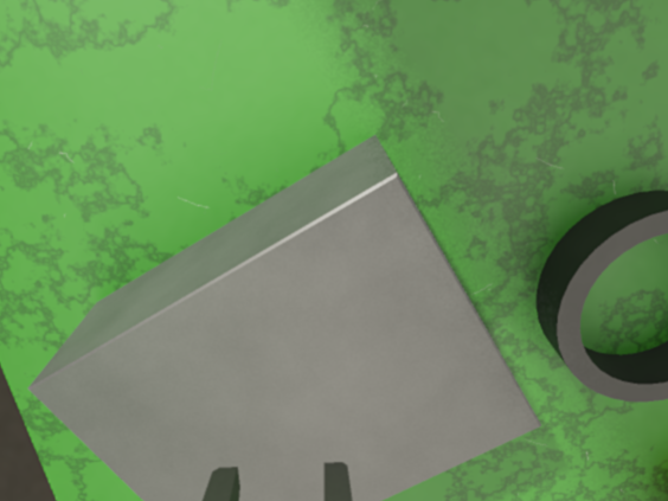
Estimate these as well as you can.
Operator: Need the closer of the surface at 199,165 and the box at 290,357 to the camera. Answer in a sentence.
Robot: The box at 290,357 sits closer.
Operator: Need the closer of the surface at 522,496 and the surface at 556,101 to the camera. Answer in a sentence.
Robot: The surface at 556,101 sits closer.
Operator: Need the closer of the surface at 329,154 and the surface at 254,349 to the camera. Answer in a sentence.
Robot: The surface at 254,349 sits closer.
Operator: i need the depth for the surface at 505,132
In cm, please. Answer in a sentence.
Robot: I'd estimate 22cm.
